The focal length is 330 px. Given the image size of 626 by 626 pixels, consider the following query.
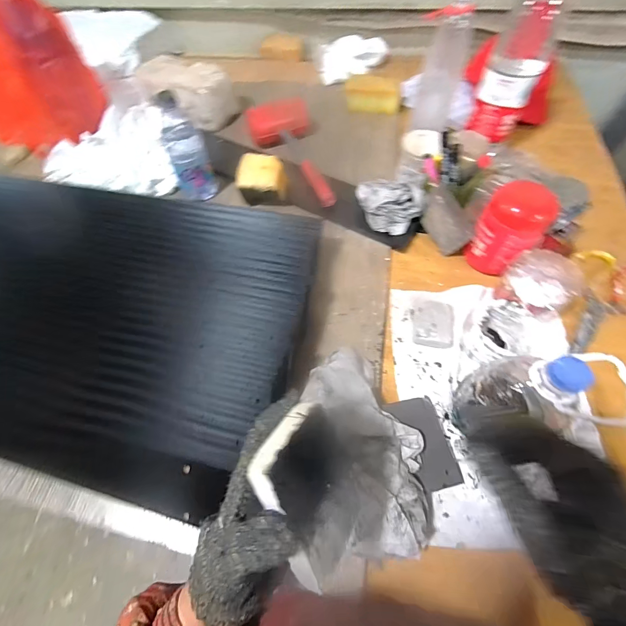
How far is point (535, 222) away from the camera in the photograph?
1.508 feet

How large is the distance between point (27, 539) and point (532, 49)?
1892 millimetres

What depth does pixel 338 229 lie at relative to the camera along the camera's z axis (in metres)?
0.580

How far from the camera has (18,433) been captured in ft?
1.277

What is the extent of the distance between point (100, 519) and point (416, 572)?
0.359m

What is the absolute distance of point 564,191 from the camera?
20.97 inches

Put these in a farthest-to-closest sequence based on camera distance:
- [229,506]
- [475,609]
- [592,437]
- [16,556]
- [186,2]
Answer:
[16,556], [186,2], [592,437], [475,609], [229,506]

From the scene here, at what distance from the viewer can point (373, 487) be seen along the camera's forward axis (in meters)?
0.361

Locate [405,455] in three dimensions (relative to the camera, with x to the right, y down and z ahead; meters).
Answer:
(0.103, 0.158, 0.388)

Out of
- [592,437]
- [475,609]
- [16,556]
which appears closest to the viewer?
[475,609]

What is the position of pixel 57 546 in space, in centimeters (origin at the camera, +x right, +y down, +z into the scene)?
(-86.6, 78.1, 111.4)

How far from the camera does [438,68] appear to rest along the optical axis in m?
0.565

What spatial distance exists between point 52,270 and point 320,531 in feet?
1.488

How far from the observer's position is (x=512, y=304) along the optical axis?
1.448 feet

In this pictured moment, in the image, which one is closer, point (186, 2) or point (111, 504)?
point (111, 504)

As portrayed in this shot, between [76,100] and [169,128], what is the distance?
0.251m

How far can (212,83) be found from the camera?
67.1cm

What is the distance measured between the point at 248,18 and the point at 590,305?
47.03 inches

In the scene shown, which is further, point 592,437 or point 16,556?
point 16,556

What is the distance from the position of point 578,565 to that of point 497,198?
0.418 m

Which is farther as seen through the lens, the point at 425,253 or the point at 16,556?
the point at 16,556

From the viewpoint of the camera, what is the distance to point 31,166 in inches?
28.53

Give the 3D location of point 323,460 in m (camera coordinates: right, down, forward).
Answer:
(0.007, 0.107, 0.252)
